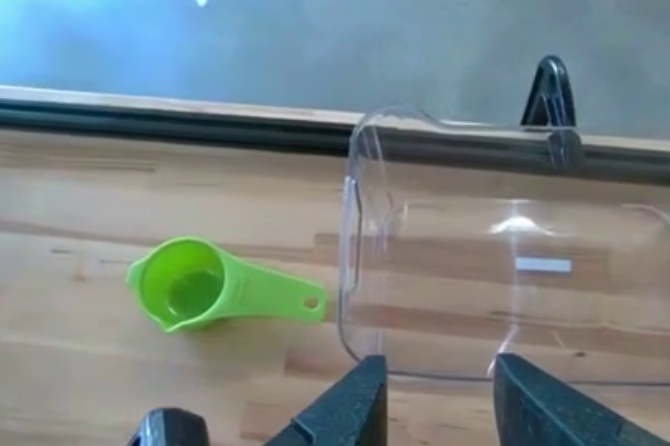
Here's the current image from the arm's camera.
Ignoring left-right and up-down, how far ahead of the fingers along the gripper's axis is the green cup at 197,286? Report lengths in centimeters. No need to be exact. about 28 cm
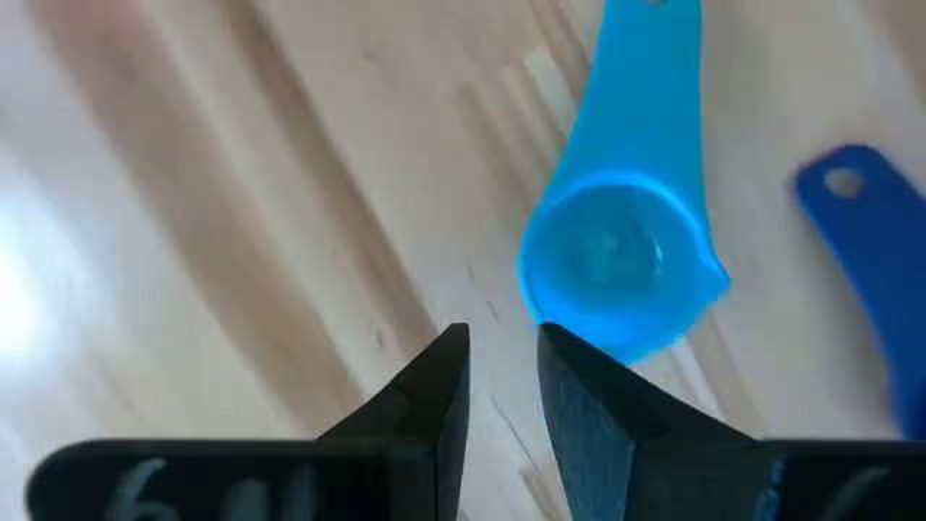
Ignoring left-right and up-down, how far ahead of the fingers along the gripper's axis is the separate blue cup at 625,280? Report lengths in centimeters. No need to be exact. about 6 cm
